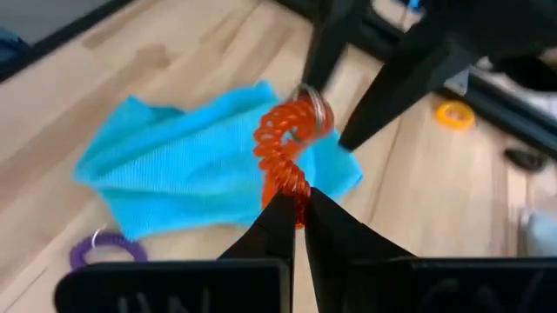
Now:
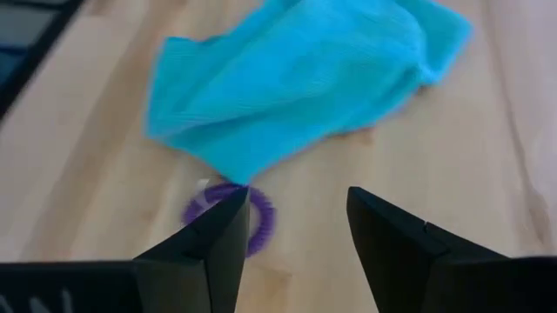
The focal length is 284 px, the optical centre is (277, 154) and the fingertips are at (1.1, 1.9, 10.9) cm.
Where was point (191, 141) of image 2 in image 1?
[106, 192]
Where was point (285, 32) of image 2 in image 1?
[210, 140]
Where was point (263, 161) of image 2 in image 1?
[154, 228]
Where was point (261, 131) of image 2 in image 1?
[163, 206]
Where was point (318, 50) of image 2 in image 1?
[229, 164]
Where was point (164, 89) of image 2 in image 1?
[103, 144]
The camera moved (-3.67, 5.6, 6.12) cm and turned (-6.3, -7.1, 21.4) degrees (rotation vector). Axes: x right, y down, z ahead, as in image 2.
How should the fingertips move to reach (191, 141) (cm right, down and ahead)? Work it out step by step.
Same point in image 1: (106, 192)
Lens distortion: small
Without the rotation = (106, 192) rotated by (6.3, 7.1, -21.4) degrees = (170, 209)
Shift in y = 209 - 141 = 68 px
Pixels from centre = 209 - 154 = 55 px
Depth = (focal length · move down - pixels from centre · move ahead) / shift = (284 · 5.6 - 55 · 6.12) / 68 = (1590.4 - 336.6) / 68 = 1253.8 / 68 = 18.4 cm
Right of the camera = (x - centre x) · depth / focal length = (191 - 277) · 18.4 / 284 = -5.6 cm
Down from the camera = (y - centre y) · depth / focal length = (141 - 154) · 18.4 / 284 = -0.8 cm
From the fingertips = (right, down, depth) - fingertips = (-5.6, -0.8, 18.4) - (1.1, 1.9, 10.9) = (-6.7, -2.7, 7.5) cm
Between the fingers? no
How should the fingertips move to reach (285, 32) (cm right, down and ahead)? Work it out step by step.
Same point in image 1: (210, 140)
Lens distortion: small
Without the rotation = (210, 140) rotated by (6.3, 7.1, -21.4) degrees = (239, 128)
Shift in y = 128 - 32 = 96 px
Pixels from centre = 128 - 154 = -26 px
Depth = (focal length · move down - pixels from centre · move ahead) / shift = (284 · 5.6 - (-26) · 6.12) / 96 = (1590.4 - (-159.12)) / 96 = 1749.52 / 96 = 18.2 cm
Right of the camera = (x - centre x) · depth / focal length = (285 - 277) · 18.2 / 284 = 0.5 cm
Down from the camera = (y - centre y) · depth / focal length = (32 - 154) · 18.2 / 284 = -7.8 cm
From the fingertips = (right, down, depth) - fingertips = (0.5, -7.8, 18.2) - (1.1, 1.9, 10.9) = (-0.6, -9.7, 7.3) cm
Between the fingers? no
